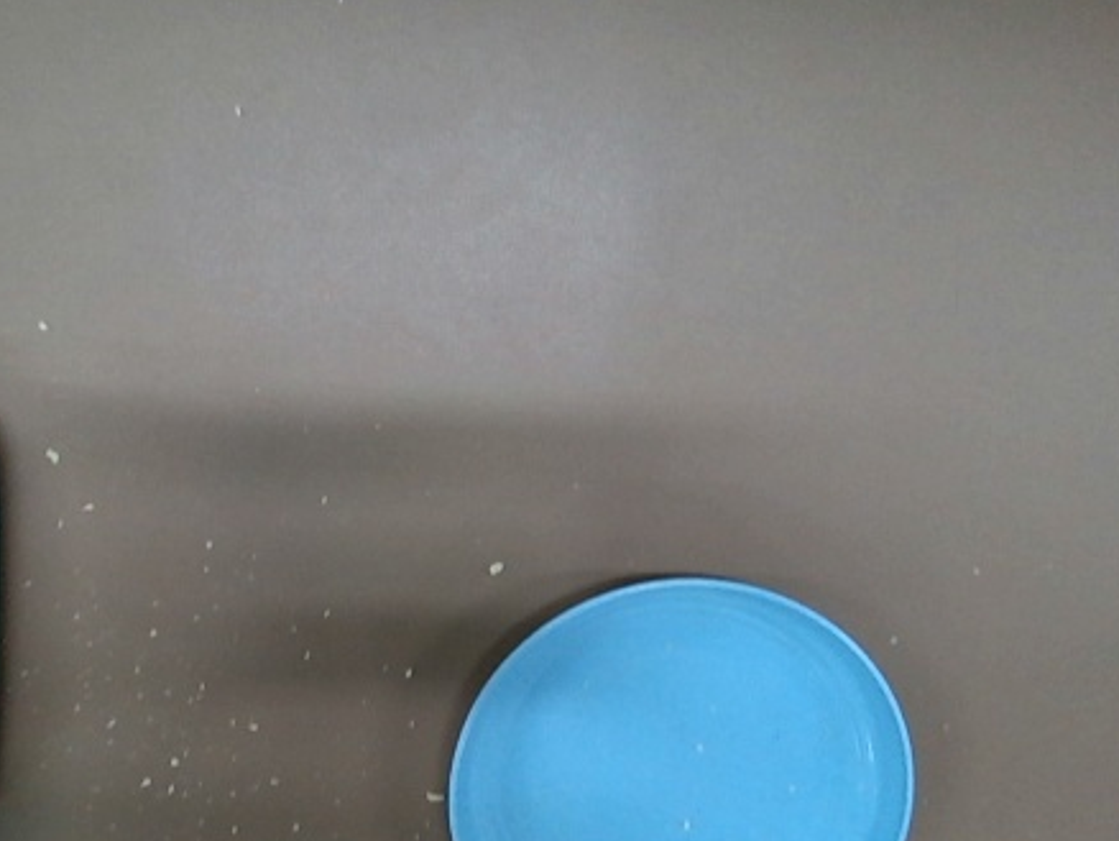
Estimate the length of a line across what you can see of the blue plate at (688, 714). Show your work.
Physical span ≈ 19.7 cm
Edges: (454, 829), (908, 741)
Span in pixels = √((908 - 454)² + (829 - 741)²) = 462 px
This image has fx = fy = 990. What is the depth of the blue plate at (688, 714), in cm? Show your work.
Distance from the camera = focal length × physical span / span in pixels = 990 × 19.7 / 462 = 42.2 cm
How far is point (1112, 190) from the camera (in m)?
0.393
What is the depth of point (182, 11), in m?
0.386
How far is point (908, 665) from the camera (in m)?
0.435
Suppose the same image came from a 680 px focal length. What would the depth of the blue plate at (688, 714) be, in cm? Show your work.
Distance from the camera = focal length × physical span / span in pixels = 680 × 19.7 / 462 = 29.0 cm
